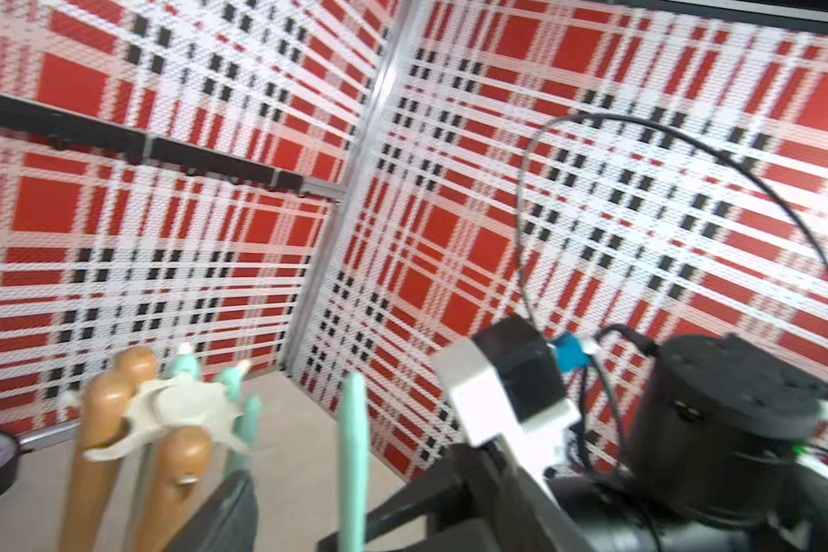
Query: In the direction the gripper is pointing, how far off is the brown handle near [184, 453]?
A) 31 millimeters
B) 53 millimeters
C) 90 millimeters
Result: B)
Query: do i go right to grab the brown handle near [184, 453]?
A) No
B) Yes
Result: A)
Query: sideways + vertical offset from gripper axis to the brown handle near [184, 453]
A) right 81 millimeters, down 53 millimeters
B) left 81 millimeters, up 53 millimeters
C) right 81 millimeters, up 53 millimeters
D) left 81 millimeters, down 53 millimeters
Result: D)
